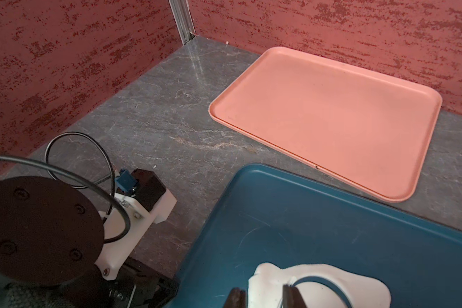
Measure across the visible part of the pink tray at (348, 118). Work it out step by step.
Physical span ≈ 38.4 cm
Opposite edges: (227, 87), (426, 149)
Span in the image = √((426 − 227)² + (149 − 87)²) = 208 px
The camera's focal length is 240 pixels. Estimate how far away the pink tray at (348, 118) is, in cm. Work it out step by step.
Distance = focal length × physical span / span in the image = 240 × 38.4 / 208 = 44.3 cm
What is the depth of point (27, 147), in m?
0.502
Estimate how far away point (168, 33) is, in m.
0.677
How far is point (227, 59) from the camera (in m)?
0.590
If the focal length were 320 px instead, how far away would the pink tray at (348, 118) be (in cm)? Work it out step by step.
Distance = focal length × physical span / span in the image = 320 × 38.4 / 208 = 59.1 cm
